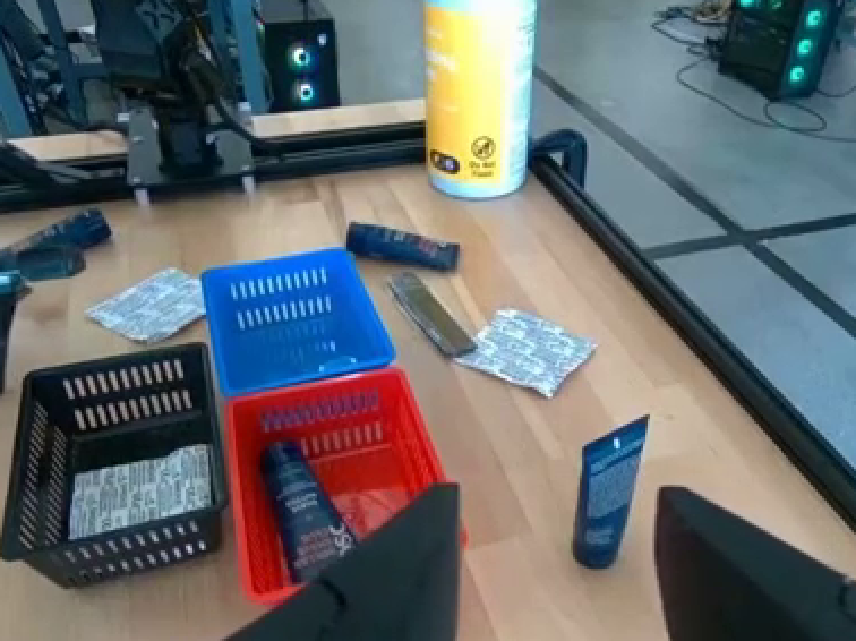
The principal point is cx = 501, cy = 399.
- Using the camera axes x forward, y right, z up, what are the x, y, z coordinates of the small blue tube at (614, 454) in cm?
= 38.3, 6.1, -3.2
